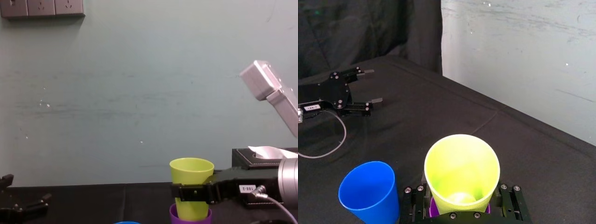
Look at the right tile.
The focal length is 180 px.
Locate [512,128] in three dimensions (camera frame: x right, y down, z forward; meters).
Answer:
(0.141, 0.029, 0.406)

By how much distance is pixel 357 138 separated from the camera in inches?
15.61

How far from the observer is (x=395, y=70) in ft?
2.183

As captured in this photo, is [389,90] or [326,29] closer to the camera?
[389,90]

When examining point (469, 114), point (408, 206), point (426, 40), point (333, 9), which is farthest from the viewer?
point (426, 40)

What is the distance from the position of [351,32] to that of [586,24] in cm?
74.7

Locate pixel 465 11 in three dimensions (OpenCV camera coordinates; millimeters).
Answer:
(69, -432, 760)

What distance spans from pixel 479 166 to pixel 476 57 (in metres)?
0.728

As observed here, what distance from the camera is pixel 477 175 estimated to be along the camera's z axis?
17.4cm

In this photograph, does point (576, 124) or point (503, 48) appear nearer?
point (576, 124)

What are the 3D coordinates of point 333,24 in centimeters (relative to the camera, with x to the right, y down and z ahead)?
(-39.4, -30.9, 62.2)

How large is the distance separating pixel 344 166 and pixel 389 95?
24.6 centimetres

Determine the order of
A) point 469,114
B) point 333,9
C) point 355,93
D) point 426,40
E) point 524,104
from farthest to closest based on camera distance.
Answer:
point 426,40
point 524,104
point 333,9
point 355,93
point 469,114

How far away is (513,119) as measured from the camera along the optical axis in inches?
16.87

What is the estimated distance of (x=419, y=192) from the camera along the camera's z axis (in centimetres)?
15.0

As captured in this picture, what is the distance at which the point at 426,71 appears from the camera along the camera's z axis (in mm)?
653

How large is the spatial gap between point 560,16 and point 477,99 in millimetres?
343

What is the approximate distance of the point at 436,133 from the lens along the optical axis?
0.402 m

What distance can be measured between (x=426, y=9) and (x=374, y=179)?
698 millimetres

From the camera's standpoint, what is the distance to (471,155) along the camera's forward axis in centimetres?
17.0

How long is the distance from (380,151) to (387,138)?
0.118 ft

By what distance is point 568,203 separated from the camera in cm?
27.3
